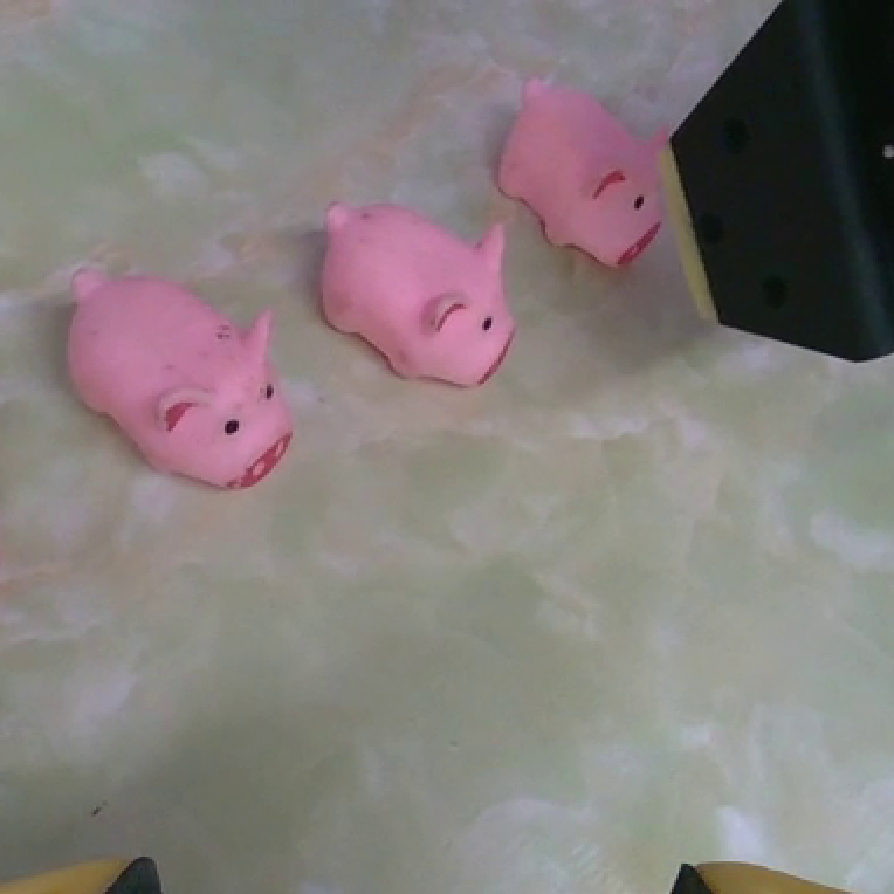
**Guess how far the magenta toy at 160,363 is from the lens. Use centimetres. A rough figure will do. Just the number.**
17

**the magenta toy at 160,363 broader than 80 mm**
no

